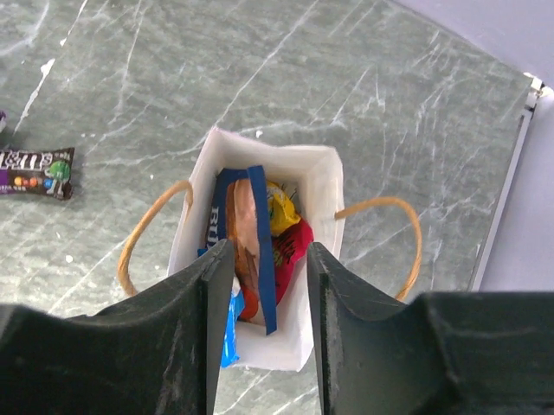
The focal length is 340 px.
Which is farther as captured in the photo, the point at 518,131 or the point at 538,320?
the point at 518,131

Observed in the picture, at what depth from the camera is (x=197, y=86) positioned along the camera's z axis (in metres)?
0.426

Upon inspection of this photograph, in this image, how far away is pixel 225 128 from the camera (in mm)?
427

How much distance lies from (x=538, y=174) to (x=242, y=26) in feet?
1.519

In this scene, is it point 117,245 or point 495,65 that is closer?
point 117,245

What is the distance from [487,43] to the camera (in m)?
0.488

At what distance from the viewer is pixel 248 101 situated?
434 millimetres

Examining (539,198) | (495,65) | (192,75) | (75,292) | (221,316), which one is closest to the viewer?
(221,316)

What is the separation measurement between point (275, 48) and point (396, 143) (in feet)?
0.669

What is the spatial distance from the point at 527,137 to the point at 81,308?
663 millimetres

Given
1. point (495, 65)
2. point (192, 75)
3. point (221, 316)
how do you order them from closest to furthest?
point (221, 316)
point (192, 75)
point (495, 65)

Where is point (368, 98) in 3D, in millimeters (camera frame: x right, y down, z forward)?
(115, -144, 460)

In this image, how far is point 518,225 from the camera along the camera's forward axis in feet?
1.572

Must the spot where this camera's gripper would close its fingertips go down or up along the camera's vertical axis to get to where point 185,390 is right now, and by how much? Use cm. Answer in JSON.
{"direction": "down", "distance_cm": 2.4}

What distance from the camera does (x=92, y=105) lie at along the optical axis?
0.405 metres

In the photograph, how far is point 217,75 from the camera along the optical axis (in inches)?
16.98

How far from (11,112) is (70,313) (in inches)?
9.53

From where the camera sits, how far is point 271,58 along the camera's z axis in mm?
444

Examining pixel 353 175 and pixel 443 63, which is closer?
pixel 353 175

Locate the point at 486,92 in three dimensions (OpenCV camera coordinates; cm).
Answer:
(29.4, -16.3, 49.0)

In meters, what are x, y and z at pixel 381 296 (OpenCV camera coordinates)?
(0.025, 0.023, 0.086)

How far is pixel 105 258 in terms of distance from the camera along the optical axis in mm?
392

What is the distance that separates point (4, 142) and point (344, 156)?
0.406m

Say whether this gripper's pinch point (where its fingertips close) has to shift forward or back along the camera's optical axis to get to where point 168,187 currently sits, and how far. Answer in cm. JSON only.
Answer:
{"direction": "forward", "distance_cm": 26.1}

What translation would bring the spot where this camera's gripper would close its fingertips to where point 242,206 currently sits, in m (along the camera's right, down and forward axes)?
(-0.029, -0.016, 0.119)

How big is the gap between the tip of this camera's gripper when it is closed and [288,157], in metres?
0.118

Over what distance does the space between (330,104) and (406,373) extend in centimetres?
43.9
